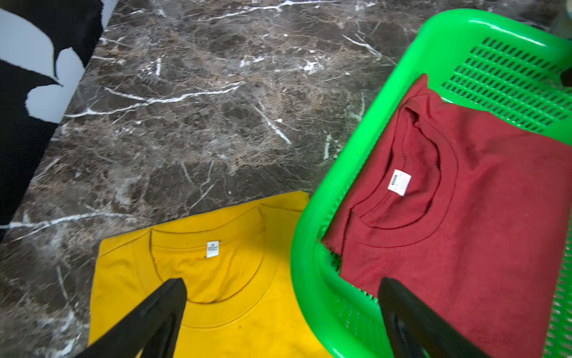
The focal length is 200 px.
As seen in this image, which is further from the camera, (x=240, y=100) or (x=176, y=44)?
(x=176, y=44)

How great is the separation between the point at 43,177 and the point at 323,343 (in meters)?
0.406

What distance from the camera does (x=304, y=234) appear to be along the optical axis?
0.156 meters

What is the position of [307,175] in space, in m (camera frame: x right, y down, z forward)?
(0.035, 0.002, 0.277)

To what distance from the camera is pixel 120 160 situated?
0.290 m

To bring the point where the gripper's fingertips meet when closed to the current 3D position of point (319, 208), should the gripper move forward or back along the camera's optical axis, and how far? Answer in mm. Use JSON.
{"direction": "forward", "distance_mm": 67}

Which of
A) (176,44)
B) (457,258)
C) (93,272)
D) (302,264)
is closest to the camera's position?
(302,264)

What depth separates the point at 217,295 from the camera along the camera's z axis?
0.220 meters

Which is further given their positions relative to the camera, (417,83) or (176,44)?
(176,44)

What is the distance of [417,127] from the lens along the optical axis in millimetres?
250

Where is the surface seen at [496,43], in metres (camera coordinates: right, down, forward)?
(0.245, -0.139, 0.228)

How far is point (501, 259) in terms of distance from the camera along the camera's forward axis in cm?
20.6

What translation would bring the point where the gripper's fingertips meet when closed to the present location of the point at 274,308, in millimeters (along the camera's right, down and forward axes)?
(-8, 84, 119)

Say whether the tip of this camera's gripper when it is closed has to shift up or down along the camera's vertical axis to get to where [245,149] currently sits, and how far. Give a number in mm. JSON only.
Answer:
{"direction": "up", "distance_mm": 84}

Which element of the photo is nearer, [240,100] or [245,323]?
[245,323]

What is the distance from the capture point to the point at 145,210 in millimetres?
265

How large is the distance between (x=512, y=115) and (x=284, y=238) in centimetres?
33.8

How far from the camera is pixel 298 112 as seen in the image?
0.312m

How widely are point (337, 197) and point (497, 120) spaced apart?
259mm

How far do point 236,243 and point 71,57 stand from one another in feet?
1.427

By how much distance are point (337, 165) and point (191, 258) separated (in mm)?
195

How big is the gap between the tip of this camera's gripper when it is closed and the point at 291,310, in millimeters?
146

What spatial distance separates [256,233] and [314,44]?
32.0 centimetres

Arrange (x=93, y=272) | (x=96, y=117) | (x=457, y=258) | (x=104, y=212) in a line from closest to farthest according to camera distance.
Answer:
(x=457, y=258)
(x=93, y=272)
(x=104, y=212)
(x=96, y=117)

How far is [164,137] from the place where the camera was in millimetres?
302

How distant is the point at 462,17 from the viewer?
225 mm

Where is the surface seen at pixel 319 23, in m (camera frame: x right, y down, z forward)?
(0.071, -0.263, 0.375)
